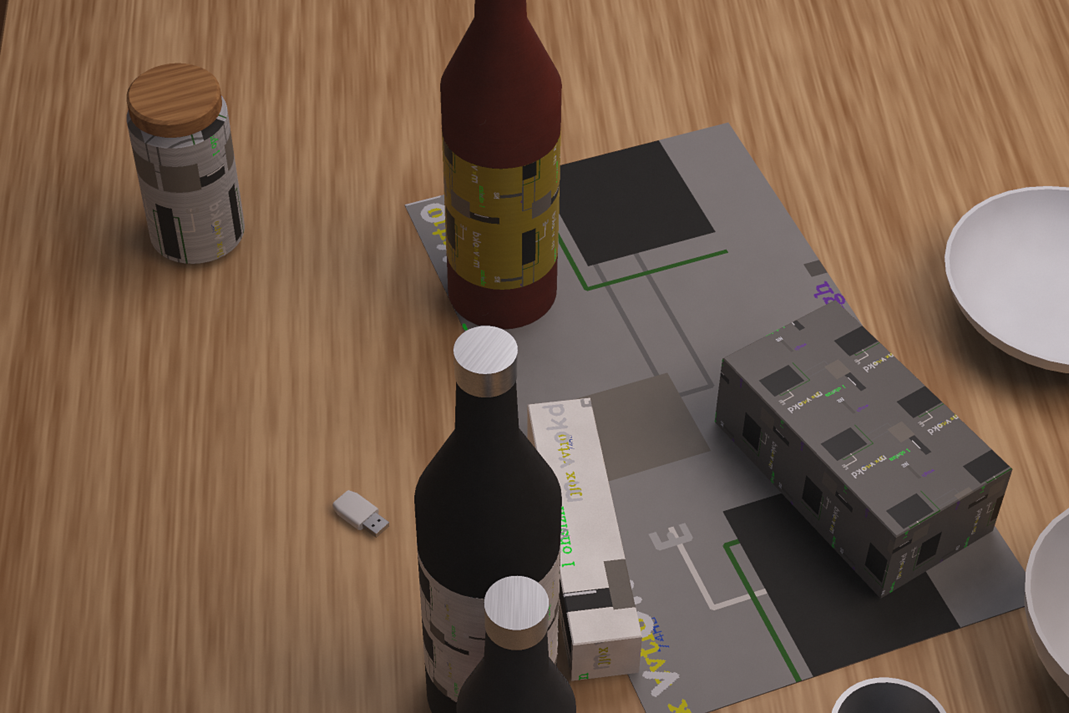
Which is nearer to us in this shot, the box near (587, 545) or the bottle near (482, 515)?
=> The bottle
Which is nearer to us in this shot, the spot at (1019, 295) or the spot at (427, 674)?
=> The spot at (427, 674)
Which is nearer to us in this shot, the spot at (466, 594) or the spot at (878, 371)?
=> The spot at (466, 594)
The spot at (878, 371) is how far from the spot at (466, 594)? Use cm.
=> 34.9 centimeters
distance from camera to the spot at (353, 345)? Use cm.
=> 129.9 centimeters
